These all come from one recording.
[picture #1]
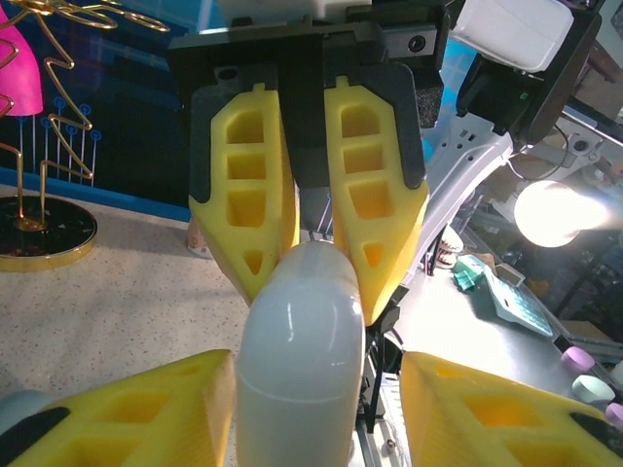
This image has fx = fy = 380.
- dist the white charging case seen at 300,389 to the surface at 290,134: 4 inches
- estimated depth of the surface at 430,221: 16 inches
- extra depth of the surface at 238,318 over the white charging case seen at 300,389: 17 inches
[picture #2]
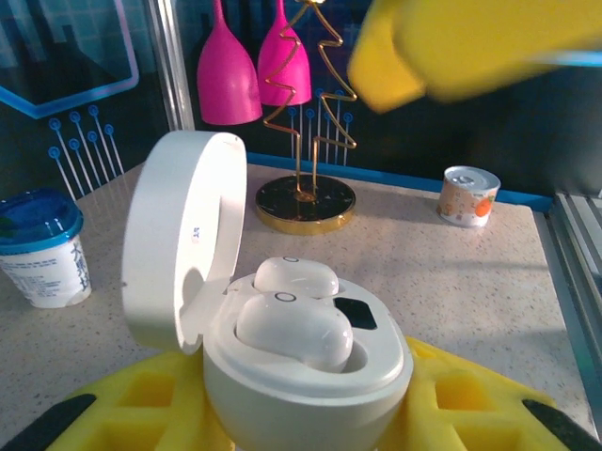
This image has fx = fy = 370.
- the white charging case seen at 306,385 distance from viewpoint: 2 inches
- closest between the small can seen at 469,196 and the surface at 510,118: the small can seen at 469,196
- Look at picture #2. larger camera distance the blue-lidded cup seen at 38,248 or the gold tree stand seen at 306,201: the gold tree stand
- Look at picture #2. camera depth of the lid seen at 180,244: 2 inches
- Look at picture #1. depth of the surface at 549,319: 31 inches
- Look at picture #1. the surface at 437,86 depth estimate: 6 inches
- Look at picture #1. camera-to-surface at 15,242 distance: 18 inches
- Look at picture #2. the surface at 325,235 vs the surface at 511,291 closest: the surface at 511,291
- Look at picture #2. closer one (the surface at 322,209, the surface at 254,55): the surface at 322,209
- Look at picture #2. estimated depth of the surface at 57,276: 15 inches
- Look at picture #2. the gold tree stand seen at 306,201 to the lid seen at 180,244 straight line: 20 inches
